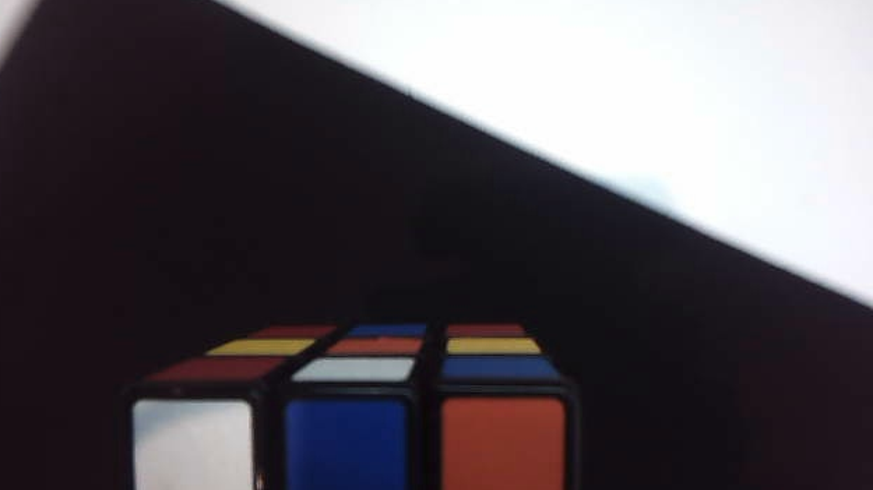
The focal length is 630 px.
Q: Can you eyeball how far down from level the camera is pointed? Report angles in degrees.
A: 77 degrees.
